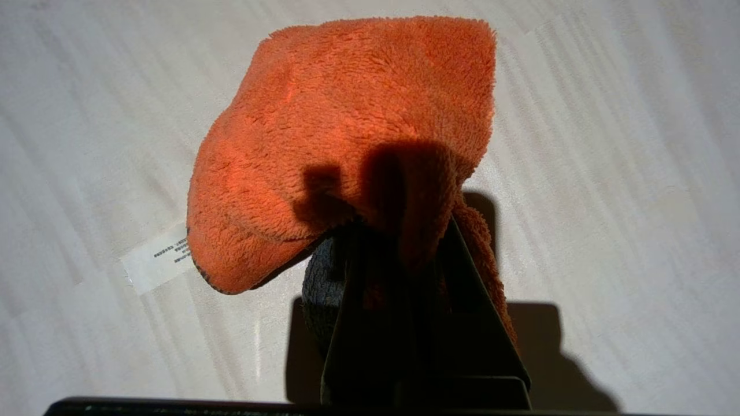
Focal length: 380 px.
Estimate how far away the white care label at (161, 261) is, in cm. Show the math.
Physical size ≈ 2.2 cm
Edge pixels: (150, 240), (171, 280)
Apparent size = √((171 - 150)² + (280 - 240)²) = 45 px
Distance = focal length · physical size / apparent size = 380 · 2.2 / 45 = 18.6 cm
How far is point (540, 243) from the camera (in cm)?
17.0
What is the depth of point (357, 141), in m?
0.09
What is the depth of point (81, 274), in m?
0.18
